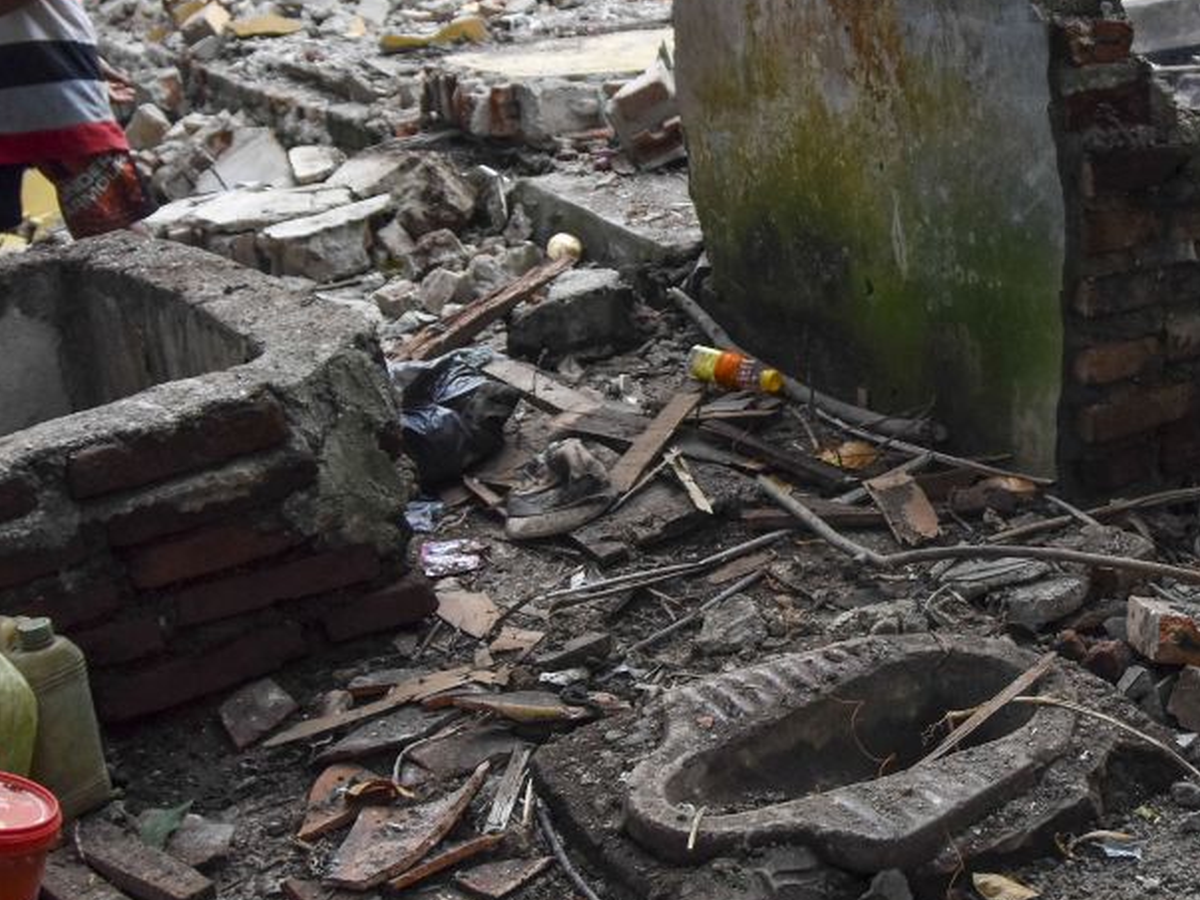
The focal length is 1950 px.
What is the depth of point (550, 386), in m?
5.08
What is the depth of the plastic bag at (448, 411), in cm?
468.8
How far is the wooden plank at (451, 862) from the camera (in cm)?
306.6
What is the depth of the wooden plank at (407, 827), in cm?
312.5
